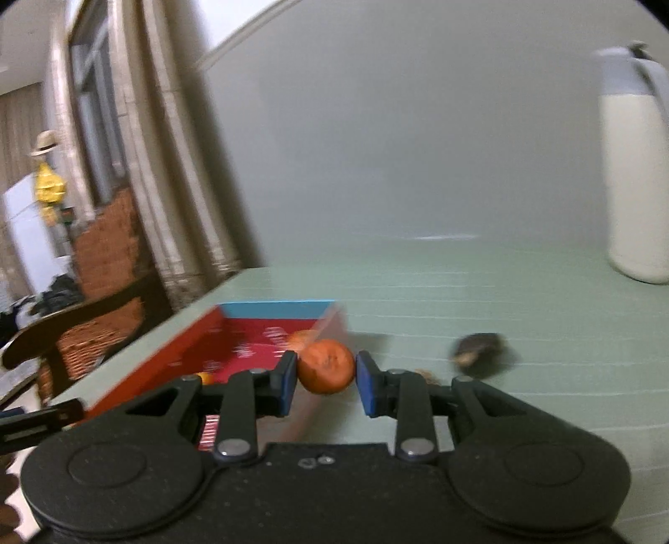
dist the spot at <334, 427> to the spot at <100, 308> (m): 0.722
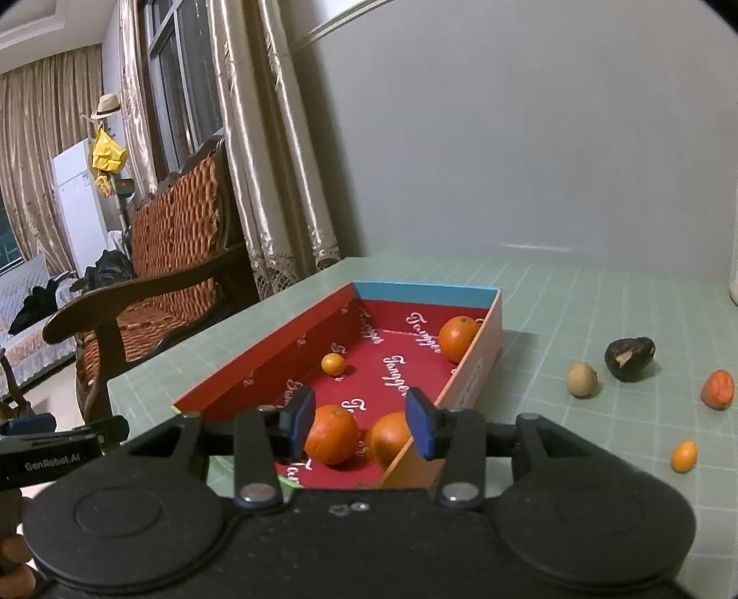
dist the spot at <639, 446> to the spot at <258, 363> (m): 0.301
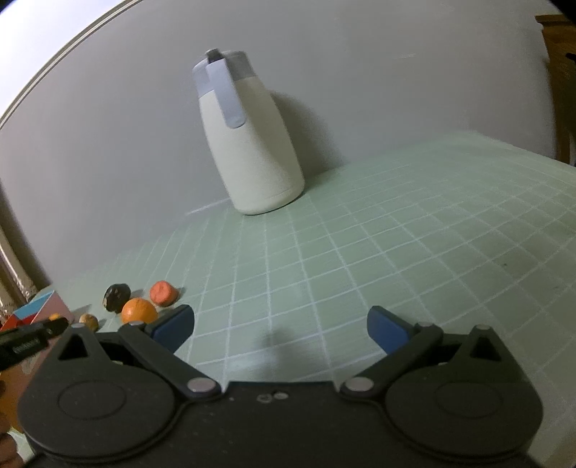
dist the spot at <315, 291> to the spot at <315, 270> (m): 0.031
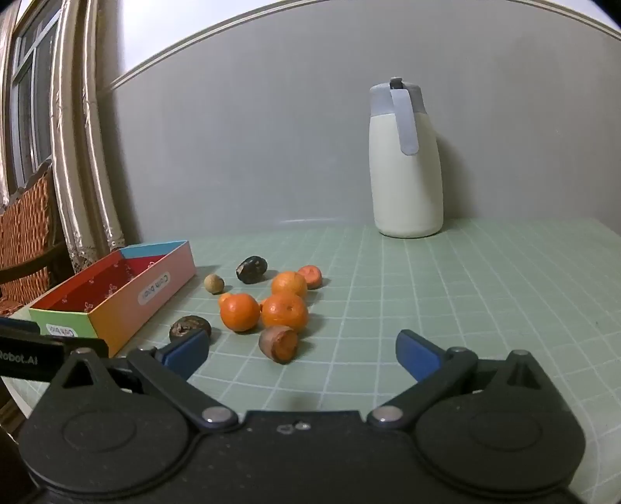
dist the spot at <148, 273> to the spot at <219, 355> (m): 0.165
